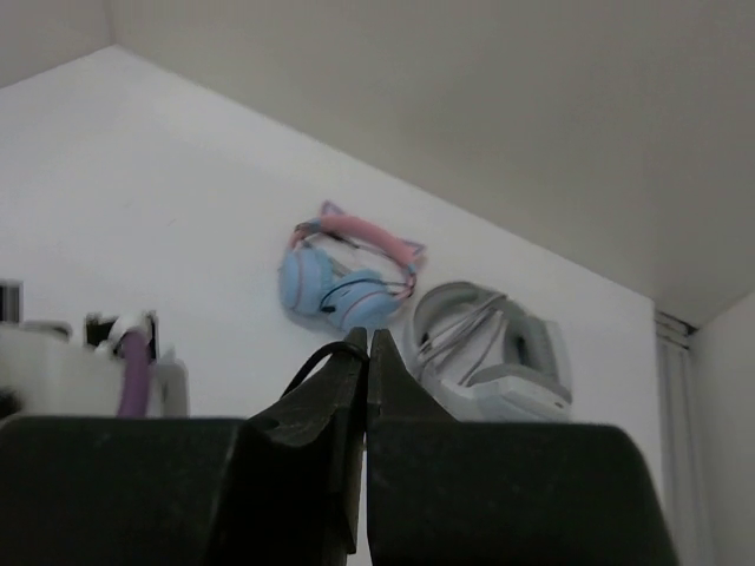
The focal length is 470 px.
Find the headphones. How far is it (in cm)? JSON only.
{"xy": [527, 388], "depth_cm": 49.6}
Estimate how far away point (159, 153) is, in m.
0.703
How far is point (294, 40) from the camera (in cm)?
72.4
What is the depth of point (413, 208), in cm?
78.4
